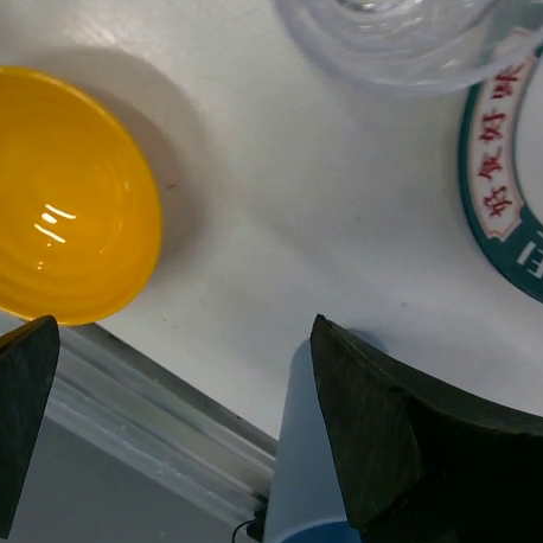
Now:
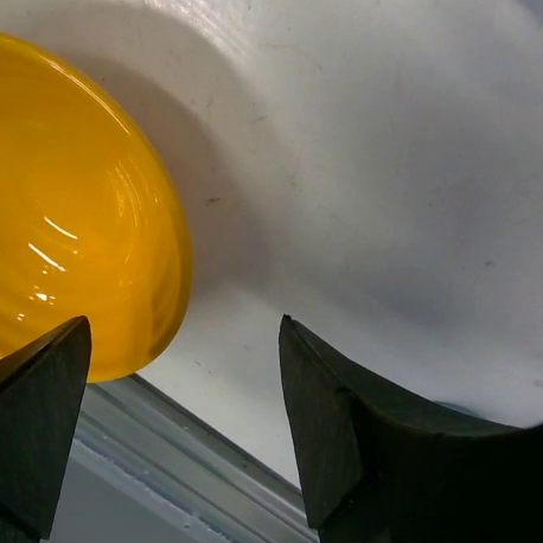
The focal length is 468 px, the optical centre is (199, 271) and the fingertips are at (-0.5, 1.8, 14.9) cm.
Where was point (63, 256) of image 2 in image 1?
[62, 233]
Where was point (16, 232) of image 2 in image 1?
[25, 216]
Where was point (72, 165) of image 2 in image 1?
[72, 162]
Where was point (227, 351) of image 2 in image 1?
[186, 306]
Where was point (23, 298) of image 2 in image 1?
[30, 267]
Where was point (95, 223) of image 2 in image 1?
[87, 205]
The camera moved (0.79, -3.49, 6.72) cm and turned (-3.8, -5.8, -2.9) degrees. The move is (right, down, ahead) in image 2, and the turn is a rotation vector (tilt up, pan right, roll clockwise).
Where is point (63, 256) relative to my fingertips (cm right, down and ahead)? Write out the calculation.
In image 1: (62, 233)
Lens distortion: small
Without the rotation = (62, 233) rotated by (3.8, 5.8, 2.9) degrees = (114, 197)
Disparity in y = 197 - 256 = -59 px
Pixels from centre = 197 - 271 = -74 px
Depth = (focal length * move down - pixels from centre * move ahead) / disparity = (468 * (-3.49) - (-74) * 6.72) / (-59) = (-1633.32 - (-497.28)) / (-59) = -1136.04 / (-59) = 19.3 cm
Right of the camera = (x - centre x) * depth / focal length = (63 - 199) * 19.3 / 468 = -5.6 cm
Down from the camera = (y - centre y) * depth / focal length = (256 - 271) * 19.3 / 468 = -0.6 cm
From the fingertips = (right, down, depth) - fingertips = (-5.6, -0.6, 19.3) - (-0.5, 1.8, 14.9) = (-5.1, -2.4, 4.4) cm
Is that point where the fingertips would close? no
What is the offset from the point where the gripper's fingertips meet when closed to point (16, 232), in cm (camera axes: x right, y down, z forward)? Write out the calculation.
In image 1: (25, 216)
Lens distortion: small
Without the rotation = (25, 216) rotated by (3.8, 5.8, 2.9) degrees = (79, 179)
Disparity in x = 79 - 16 = 63 px
Pixels from centre = 79 - 199 = -120 px
Depth = (focal length * move right - pixels from centre * move ahead) / disparity = (468 * 0.79 - (-120) * 6.72) / 63 = (369.72 - (-806.4)) / 63 = 1176.12 / 63 = 18.7 cm
Right of the camera = (x - centre x) * depth / focal length = (16 - 199) * 18.7 / 468 = -7.3 cm
Down from the camera = (y - centre y) * depth / focal length = (232 - 271) * 18.7 / 468 = -1.6 cm
From the fingertips = (right, down, depth) - fingertips = (-7.3, -1.6, 18.7) - (-0.5, 1.8, 14.9) = (-6.8, -3.4, 3.8) cm
Is that point where the fingertips would close? no
